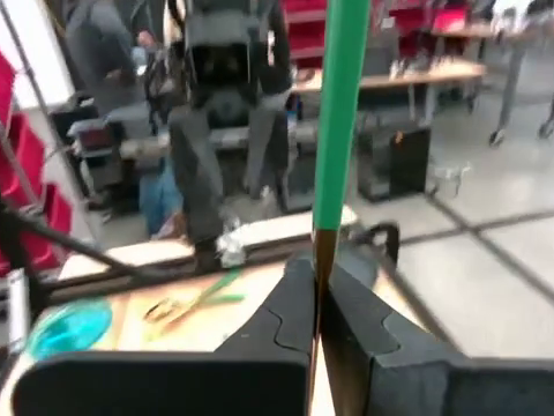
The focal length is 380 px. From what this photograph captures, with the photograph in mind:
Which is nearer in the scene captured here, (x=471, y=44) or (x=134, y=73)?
(x=134, y=73)

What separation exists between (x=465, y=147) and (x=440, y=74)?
0.935 metres

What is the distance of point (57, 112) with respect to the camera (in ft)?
8.172

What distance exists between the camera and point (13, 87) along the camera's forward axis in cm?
166.5

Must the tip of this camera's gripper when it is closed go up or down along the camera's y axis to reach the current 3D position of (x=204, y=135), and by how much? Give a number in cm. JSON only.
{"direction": "up", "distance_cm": 7.2}

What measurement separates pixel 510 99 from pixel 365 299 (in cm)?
407.7

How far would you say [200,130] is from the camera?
0.900ft

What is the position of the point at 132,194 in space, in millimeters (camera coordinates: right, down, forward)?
(-1149, -105, 2977)

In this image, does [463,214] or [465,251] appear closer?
[465,251]

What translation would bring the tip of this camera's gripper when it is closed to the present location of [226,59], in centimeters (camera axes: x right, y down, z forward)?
(-4.8, -12.7, 16.5)

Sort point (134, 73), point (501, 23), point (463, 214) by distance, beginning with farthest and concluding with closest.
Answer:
1. point (501, 23)
2. point (463, 214)
3. point (134, 73)

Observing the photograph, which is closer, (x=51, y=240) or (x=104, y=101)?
(x=51, y=240)

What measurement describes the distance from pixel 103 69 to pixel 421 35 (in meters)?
3.558

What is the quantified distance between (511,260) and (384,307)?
7.947 feet

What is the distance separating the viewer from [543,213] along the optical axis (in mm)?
2474

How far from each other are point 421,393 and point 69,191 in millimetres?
2436

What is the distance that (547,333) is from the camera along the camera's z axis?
1628 mm

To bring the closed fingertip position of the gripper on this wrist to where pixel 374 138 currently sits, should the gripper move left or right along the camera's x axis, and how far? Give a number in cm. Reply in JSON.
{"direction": "right", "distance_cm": 68.5}

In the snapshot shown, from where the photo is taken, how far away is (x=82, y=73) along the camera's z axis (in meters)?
2.192

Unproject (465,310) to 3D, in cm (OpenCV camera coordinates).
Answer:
(92.1, 49.9, 180.4)

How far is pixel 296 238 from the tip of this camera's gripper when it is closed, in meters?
0.807

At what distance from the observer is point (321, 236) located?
0.287ft

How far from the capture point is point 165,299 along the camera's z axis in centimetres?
76.9

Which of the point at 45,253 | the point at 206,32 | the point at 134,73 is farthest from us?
the point at 134,73

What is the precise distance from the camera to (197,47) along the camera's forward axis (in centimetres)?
26.2

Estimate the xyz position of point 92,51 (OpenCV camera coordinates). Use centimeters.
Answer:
(-103.2, -87.6, 209.8)

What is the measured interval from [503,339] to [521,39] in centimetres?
276.3
